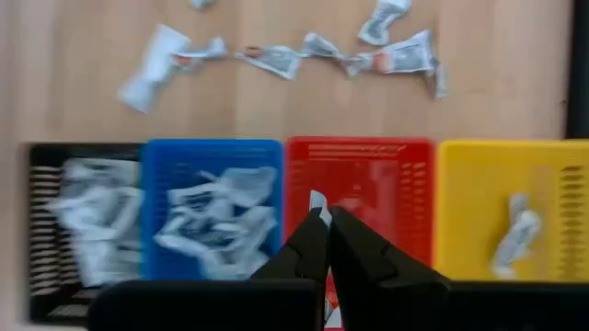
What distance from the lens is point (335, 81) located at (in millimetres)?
281

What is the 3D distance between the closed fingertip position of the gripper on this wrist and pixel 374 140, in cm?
13.1

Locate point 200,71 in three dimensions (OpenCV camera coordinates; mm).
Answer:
(-94, -95, 291)

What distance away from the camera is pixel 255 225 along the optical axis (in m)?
0.264

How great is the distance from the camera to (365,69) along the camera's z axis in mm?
278

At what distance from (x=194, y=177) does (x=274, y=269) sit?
240 mm

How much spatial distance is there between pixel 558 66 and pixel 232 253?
0.336 metres

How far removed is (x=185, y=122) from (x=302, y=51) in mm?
133

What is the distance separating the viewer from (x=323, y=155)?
26.2 cm

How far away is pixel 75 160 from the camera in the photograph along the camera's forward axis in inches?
10.92

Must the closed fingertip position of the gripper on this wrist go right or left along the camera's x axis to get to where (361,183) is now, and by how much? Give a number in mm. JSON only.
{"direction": "right", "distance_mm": 50}

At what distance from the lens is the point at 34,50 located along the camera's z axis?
0.305m

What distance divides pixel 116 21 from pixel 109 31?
0.012m

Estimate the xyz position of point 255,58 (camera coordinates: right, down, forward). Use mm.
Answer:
(-39, -105, 286)

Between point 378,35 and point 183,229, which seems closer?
point 183,229

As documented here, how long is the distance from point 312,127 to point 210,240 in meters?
0.138

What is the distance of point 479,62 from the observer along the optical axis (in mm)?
270

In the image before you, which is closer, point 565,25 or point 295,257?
point 295,257

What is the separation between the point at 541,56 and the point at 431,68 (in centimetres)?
9.9

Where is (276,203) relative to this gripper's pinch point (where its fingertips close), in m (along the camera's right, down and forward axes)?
(-0.025, 0.010, 0.123)

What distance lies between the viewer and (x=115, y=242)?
0.860ft

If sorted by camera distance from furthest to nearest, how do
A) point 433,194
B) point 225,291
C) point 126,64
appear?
point 126,64
point 433,194
point 225,291

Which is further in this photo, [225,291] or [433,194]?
[433,194]

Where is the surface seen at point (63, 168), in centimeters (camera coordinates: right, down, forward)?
(-21.7, 0.1, 27.4)

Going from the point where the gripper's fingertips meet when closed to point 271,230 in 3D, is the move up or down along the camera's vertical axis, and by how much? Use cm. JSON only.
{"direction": "down", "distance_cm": 3.5}

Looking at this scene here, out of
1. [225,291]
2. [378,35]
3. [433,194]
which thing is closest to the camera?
[225,291]

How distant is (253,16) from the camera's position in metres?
0.287
